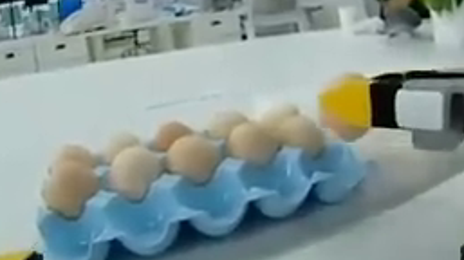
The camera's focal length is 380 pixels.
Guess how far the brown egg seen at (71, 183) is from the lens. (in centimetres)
It's 24.1 centimetres away.

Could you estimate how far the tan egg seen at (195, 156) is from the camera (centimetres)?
Maybe 27.3 centimetres.

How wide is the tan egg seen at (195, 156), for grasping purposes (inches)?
Roughly 1.4 inches.

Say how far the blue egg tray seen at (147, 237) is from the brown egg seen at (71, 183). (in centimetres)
Around 7.0 centimetres, point to point.

